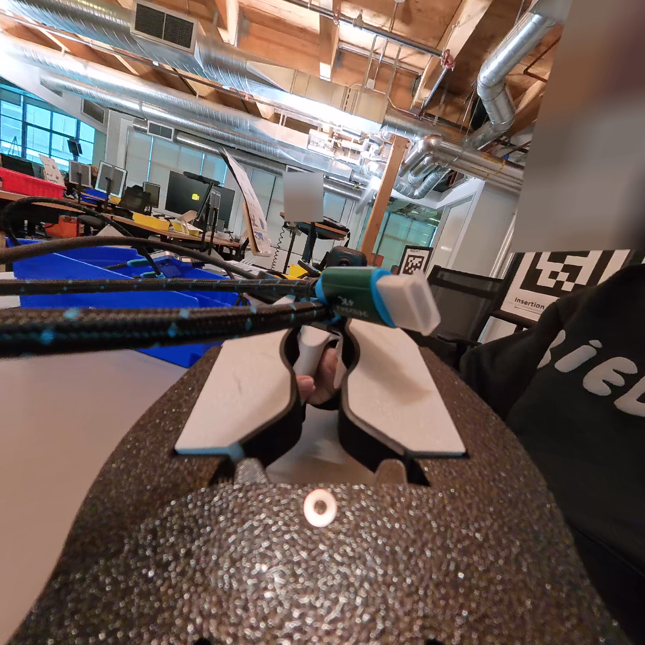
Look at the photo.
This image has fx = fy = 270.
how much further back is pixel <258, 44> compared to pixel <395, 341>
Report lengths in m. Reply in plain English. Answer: Compared with pixel <395, 341>, pixel <258, 44> is farther from the lens by 3.39 m.
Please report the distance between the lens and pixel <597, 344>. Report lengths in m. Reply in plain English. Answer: The scene depth at pixel <597, 344> is 0.29 m.
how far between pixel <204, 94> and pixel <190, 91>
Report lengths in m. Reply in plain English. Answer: Between pixel <204, 94> and pixel <190, 91>, the distance is 0.25 m.
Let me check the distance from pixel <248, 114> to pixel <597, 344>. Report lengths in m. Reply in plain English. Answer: Between pixel <248, 114> and pixel <597, 344>, the distance is 6.24 m.
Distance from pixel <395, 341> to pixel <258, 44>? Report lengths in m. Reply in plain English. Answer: The straight-line distance between pixel <258, 44> and pixel <395, 341> is 5.01 m.
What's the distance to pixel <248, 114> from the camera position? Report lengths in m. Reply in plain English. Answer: The camera is separated from pixel <248, 114> by 4.94 m.
